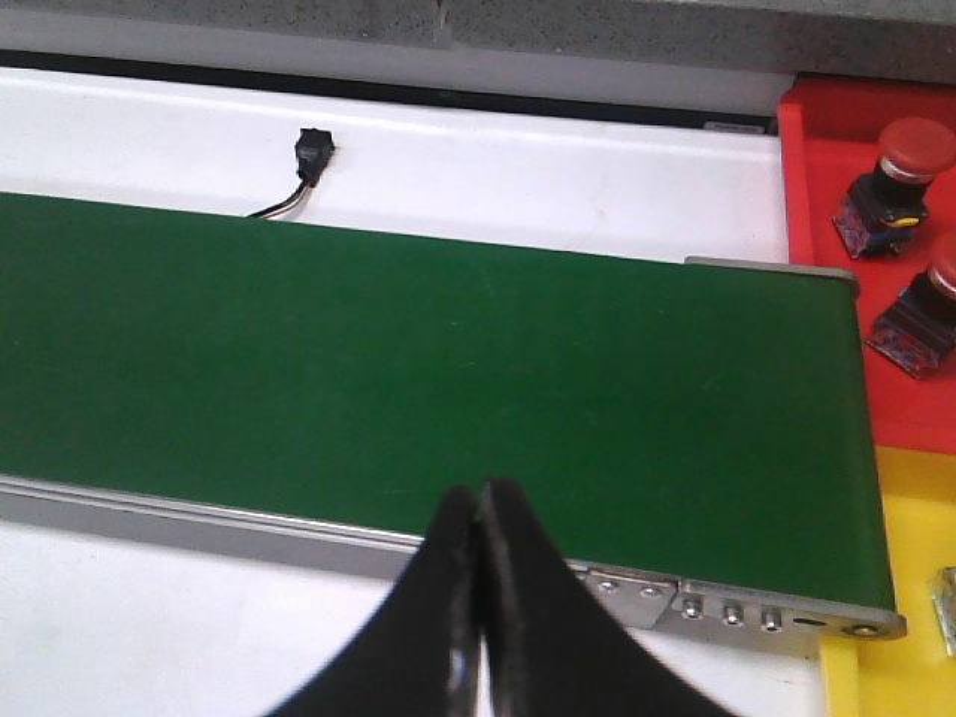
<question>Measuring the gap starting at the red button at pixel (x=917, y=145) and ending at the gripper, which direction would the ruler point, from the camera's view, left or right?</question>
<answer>left</answer>
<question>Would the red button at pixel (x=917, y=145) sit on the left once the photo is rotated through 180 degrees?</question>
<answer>yes</answer>
